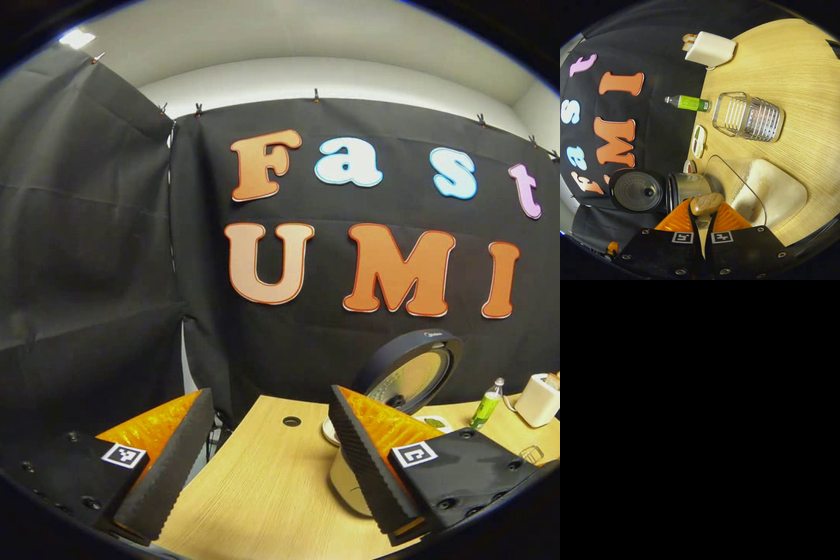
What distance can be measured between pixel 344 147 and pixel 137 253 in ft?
2.810

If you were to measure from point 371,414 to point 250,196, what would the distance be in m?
0.890

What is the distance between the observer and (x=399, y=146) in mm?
722

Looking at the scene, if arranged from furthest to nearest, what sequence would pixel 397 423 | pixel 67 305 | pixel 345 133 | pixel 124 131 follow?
pixel 345 133
pixel 124 131
pixel 67 305
pixel 397 423

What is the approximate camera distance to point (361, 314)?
78.7 cm

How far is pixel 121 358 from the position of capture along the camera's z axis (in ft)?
2.025

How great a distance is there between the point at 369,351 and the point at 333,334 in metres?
0.143

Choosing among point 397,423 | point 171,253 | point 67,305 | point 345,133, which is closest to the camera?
point 397,423

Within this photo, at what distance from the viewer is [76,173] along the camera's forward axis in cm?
44.5

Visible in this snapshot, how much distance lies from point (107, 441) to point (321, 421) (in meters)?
0.773

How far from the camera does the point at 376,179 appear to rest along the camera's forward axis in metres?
0.754

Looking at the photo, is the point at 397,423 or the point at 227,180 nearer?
the point at 397,423

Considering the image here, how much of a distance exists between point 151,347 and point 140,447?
834 mm

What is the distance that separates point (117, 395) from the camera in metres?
0.573

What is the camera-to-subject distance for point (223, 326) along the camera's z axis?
1033 mm

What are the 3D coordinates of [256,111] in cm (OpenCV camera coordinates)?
(-8.7, -83.2, 84.4)

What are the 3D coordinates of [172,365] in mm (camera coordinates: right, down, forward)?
(-439, 405, 905)

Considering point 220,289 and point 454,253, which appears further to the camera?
point 220,289

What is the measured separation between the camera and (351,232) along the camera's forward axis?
2.530ft

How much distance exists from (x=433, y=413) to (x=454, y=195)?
2.901 feet

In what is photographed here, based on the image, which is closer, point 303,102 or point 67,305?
point 67,305

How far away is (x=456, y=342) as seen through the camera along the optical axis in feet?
1.085

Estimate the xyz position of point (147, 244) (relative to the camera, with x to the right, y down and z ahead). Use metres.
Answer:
(-0.479, -0.152, 0.803)
